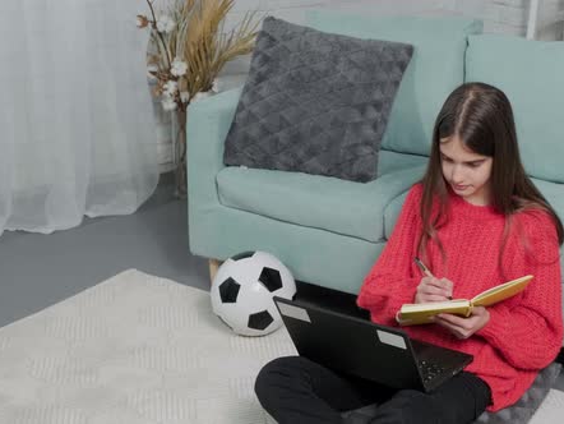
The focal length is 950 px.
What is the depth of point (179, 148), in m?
3.78
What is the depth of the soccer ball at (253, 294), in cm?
260.0
